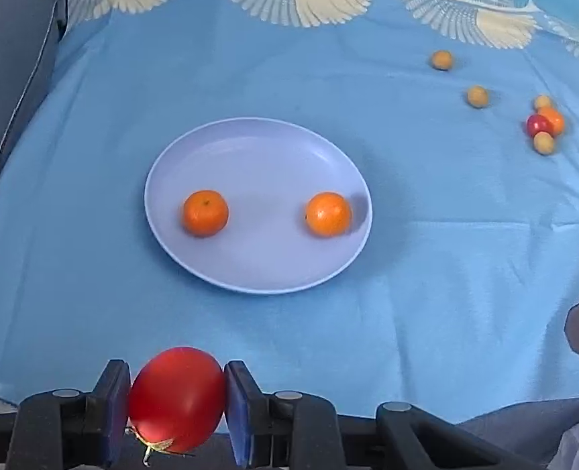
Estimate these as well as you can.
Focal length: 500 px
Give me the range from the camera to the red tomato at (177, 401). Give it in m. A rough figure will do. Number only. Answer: 0.12
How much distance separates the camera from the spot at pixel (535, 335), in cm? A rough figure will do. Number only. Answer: 41
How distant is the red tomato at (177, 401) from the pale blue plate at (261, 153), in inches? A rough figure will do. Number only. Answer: 15
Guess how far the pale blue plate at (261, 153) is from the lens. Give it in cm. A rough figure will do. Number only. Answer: 48
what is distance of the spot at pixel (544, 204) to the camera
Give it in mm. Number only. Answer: 503
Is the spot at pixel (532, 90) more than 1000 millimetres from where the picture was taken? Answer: no
